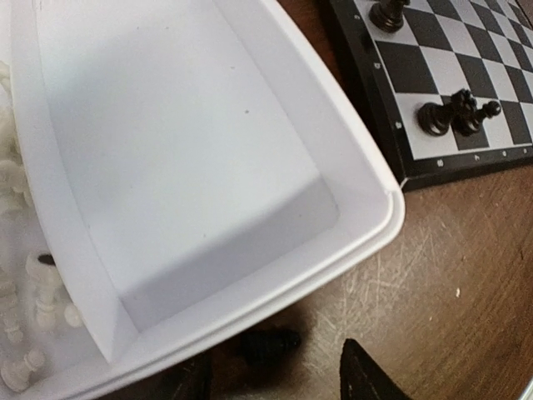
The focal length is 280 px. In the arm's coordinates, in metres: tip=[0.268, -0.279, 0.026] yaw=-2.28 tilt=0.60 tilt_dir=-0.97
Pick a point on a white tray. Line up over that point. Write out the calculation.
White tray: pixel (210, 178)
Going straight down, the gripper lands at: (270, 340)
Gap right in the picture ≈ -0.025 m
Gap up in the picture ≈ 0.066 m
Picture right, in the arm's axes = (cos(yaw), sin(yaw)) = (cos(-2.28), sin(-2.28)) = (-0.651, -0.759)
Picture up, in the arm's axes = (-sin(yaw), cos(yaw)) = (0.759, -0.651)
Move = gap right × picture right + gap up × picture up = -0.025 × (-0.651, -0.759) + 0.066 × (0.759, -0.651) = (0.066, -0.024) m
Target = tip + move = (0.268, -0.279) + (0.066, -0.024) = (0.334, -0.303) m
Distance to move = √(0.066² + (-0.024)²) = 0.070 m
Lined up to begin with (within 0.02 m)? 0.070 ≥ 0.02, so no
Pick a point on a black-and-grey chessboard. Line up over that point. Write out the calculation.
Black-and-grey chessboard: pixel (454, 45)
Going straight down, the gripper lands at: (270, 340)
Gap right in the picture ≈ 0.114 m
Gap up in the picture ≈ 0.161 m
Picture right, in the arm's axes = (cos(yaw), sin(yaw)) = (cos(-2.28), sin(-2.28)) = (-0.651, -0.759)
Picture up, in the arm's axes = (-sin(yaw), cos(yaw)) = (0.759, -0.651)
Move = gap right × picture right + gap up × picture up = 0.114 × (-0.651, -0.759) + 0.161 × (0.759, -0.651) = (0.048, -0.191) m
Target = tip + move = (0.268, -0.279) + (0.048, -0.191) = (0.316, -0.470) m
Distance to move = √(0.048² + (-0.191)²) = 0.197 m
Lined up to begin with (within 0.02 m)? 0.197 ≥ 0.02, so no
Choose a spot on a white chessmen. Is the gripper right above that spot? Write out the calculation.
White chessmen: pixel (42, 270)
Going straight down, the gripper lands at: (270, 340)
Gap right in the picture ≈ -0.099 m
Gap up in the picture ≈ 0.026 m
Picture right, in the arm's axes = (cos(yaw), sin(yaw)) = (cos(-2.28), sin(-2.28)) = (-0.651, -0.759)
Picture up, in the arm's axes = (-sin(yaw), cos(yaw)) = (0.759, -0.651)
Move = gap right × picture right + gap up × picture up = -0.099 × (-0.651, -0.759) + 0.026 × (0.759, -0.651) = (0.084, 0.058) m
Target = tip + move = (0.268, -0.279) + (0.084, 0.058) = (0.352, -0.221) m
Distance to move = √(0.084² + 0.058²) = 0.102 m
Lined up (within 0.02 m)? 0.102 ≥ 0.02, so no
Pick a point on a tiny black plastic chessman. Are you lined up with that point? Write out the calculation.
Tiny black plastic chessman: pixel (387, 12)
Going straight down, the gripper lands at: (270, 340)
Gap right in the picture ≈ 0.055 m
Gap up in the picture ≈ 0.155 m
Picture right, in the arm's axes = (cos(yaw), sin(yaw)) = (cos(-2.28), sin(-2.28)) = (-0.651, -0.759)
Picture up, in the arm's axes = (-sin(yaw), cos(yaw)) = (0.759, -0.651)
Move = gap right × picture right + gap up × picture up = 0.055 × (-0.651, -0.759) + 0.155 × (0.759, -0.651) = (0.082, -0.143) m
Target = tip + move = (0.268, -0.279) + (0.082, -0.143) = (0.350, -0.422) m
Distance to move = √(0.082² + (-0.143)²) = 0.165 m
Lined up (within 0.02 m)? 0.165 ≥ 0.02, so no
